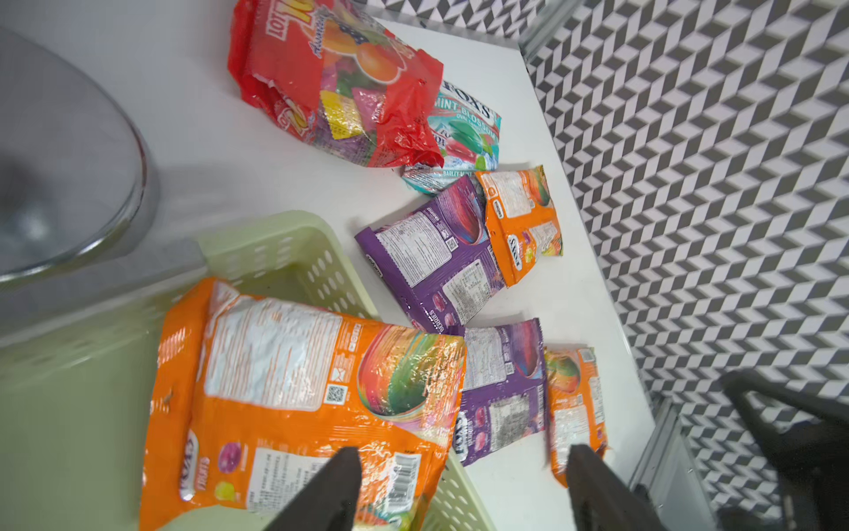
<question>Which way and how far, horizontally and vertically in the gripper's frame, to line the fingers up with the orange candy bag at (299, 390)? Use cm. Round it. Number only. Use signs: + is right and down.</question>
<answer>[-9, 5]</answer>
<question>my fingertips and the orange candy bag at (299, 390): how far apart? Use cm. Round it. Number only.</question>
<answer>13</answer>
